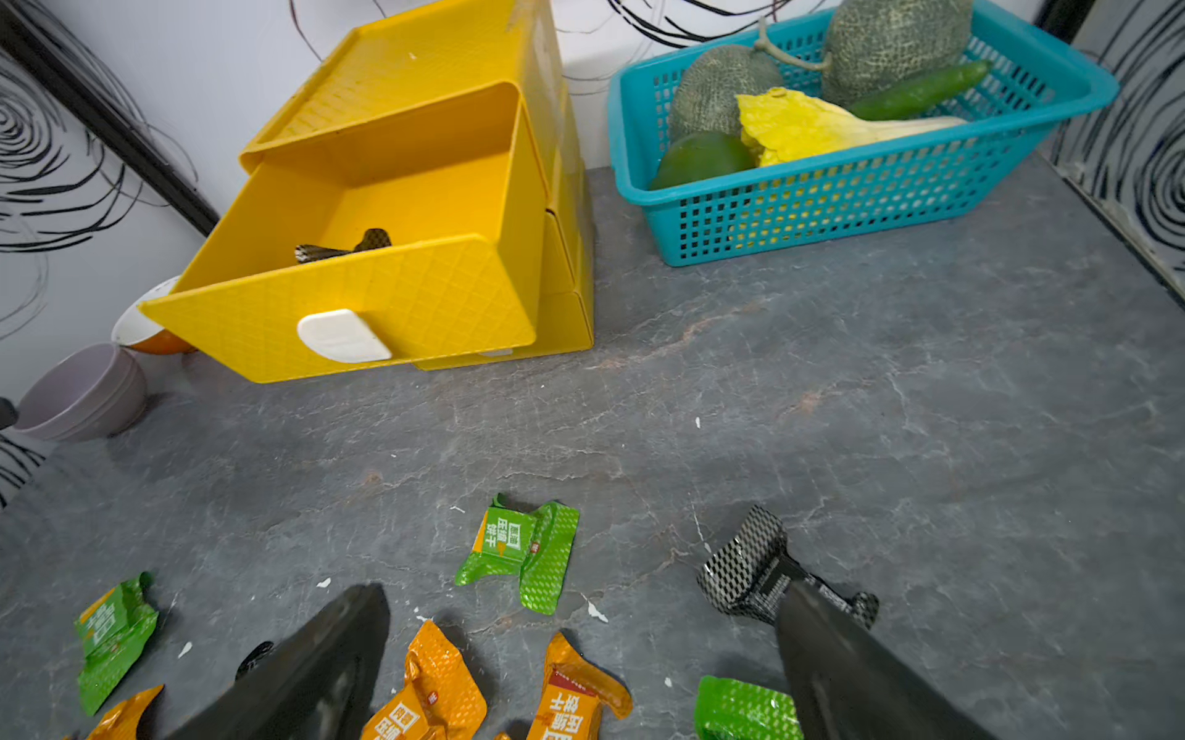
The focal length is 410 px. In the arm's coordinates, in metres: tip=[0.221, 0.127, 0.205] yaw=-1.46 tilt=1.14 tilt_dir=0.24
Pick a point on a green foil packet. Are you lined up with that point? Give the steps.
Green foil packet: pixel (744, 707)
Going straight down, the gripper lands at: (670, 672)
Offset right in the image ≈ 0.038 m
Offset up in the image ≈ -0.016 m
Image right, in the arm's axes = (cos(yaw), sin(yaw)) = (cos(-1.46), sin(-1.46)) = (0.111, -0.994)
Image up, in the arm's axes = (-sin(yaw), cos(yaw)) = (0.994, 0.111)
Move = offset right × image right + offset up × image up = 0.038 × (0.111, -0.994) + (-0.016) × (0.994, 0.111) = (-0.012, -0.040) m
Target = tip + move = (0.221, 0.127) + (-0.012, -0.040) = (0.209, 0.087) m
Length of the move = √((-0.012)² + (-0.040)²) = 0.042 m
Lined up (within 0.02 m)? 0.042 ≥ 0.02, so no
